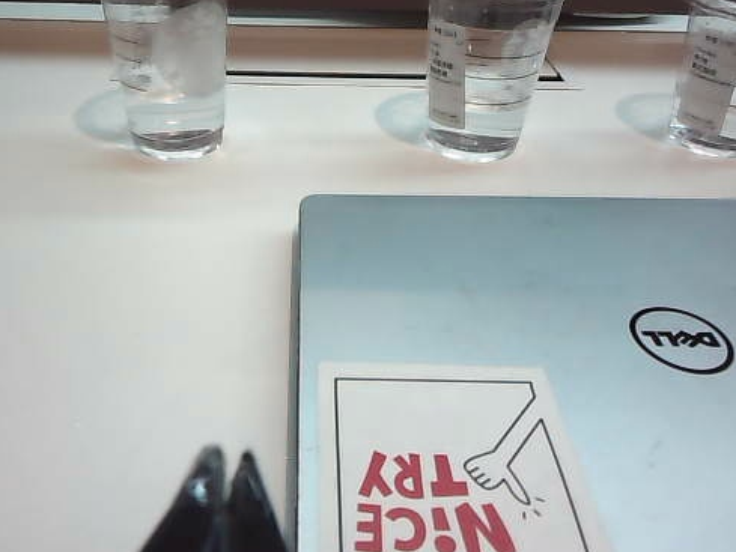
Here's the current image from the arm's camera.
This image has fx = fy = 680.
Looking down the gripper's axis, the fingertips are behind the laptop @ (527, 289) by one hundred ninety-six millimetres.
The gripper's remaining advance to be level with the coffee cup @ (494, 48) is three hundred forty-five millimetres.
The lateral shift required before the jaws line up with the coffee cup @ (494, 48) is one hundred twenty-five millimetres right.
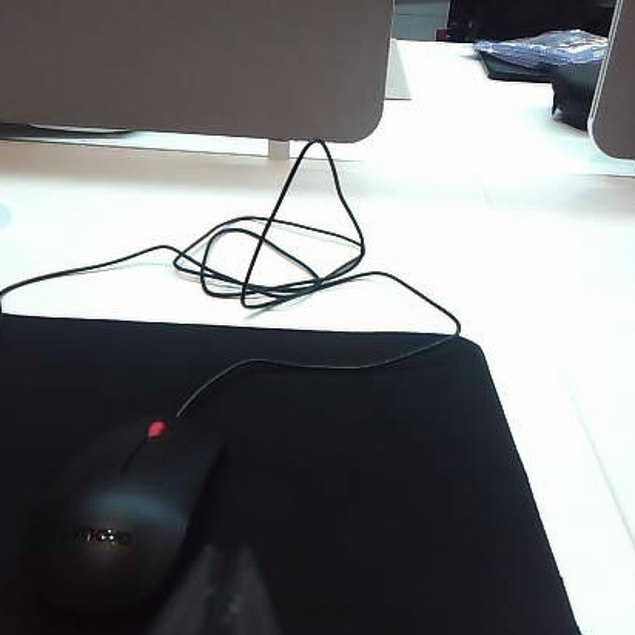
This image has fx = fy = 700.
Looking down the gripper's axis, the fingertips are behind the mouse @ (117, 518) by one hundred fourteen millimetres.
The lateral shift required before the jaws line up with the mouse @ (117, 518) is fifty-eight millimetres left.
